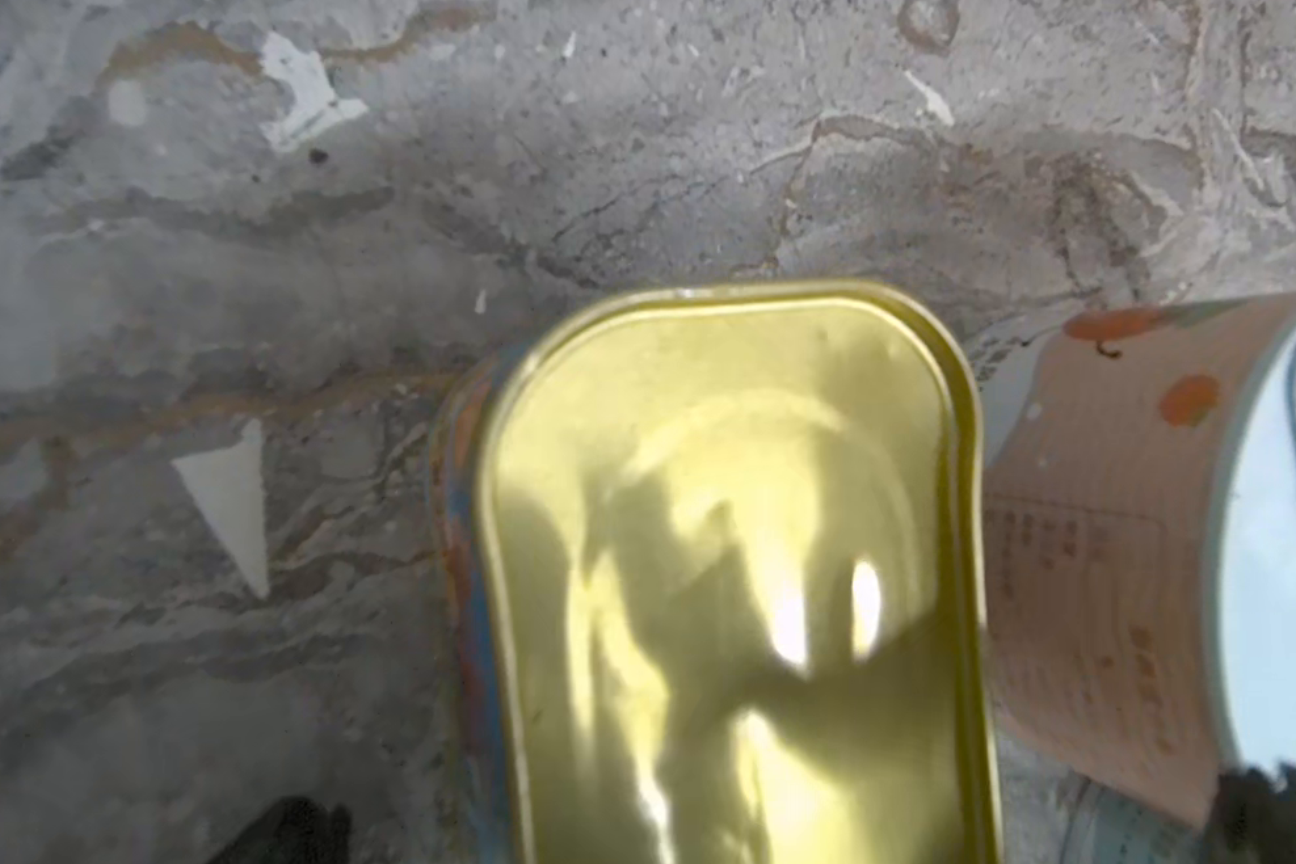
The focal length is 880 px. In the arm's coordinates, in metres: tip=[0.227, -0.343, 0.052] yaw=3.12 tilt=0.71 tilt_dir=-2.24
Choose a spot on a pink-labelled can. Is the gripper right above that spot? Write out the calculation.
Pink-labelled can: pixel (1262, 508)
Going straight down, the gripper lands at: (753, 844)
Offset right in the picture ≈ 0.060 m
Offset up in the picture ≈ 0.031 m
Picture right, in the arm's axes = (cos(yaw), sin(yaw)) = (cos(3.12), sin(3.12)) = (-1.000, 0.022)
Picture up, in the arm's axes = (-sin(yaw), cos(yaw)) = (-0.022, -1.000)
Move = offset right · picture right + offset up · picture up = 0.060 · (-1.000, 0.022) + 0.031 · (-0.022, -1.000) = (-0.061, -0.030) m
Goal = tip + move = (0.227, -0.343) + (-0.061, -0.030) = (0.166, -0.373) m
Length of the move = √((-0.061)² + (-0.030)²) = 0.068 m
Lined up (within 0.02 m)? 0.068 ≥ 0.02, so no
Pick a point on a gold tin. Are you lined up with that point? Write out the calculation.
Gold tin: pixel (711, 468)
Going straight down, the gripper lands at: (753, 844)
Offset right in the picture ≈ -0.009 m
Offset up in the picture ≈ 0.038 m
Picture right, in the arm's axes = (cos(yaw), sin(yaw)) = (cos(3.12), sin(3.12)) = (-1.000, 0.022)
Picture up, in the arm's axes = (-sin(yaw), cos(yaw)) = (-0.022, -1.000)
Move = offset right · picture right + offset up · picture up = -0.009 · (-1.000, 0.022) + 0.038 · (-0.022, -1.000) = (0.008, -0.038) m
Goal = tip + move = (0.227, -0.343) + (0.008, -0.038) = (0.235, -0.381) m
Length of the move = √(0.008² + (-0.038)²) = 0.039 m
Lined up (within 0.02 m)? 0.039 ≥ 0.02, so no
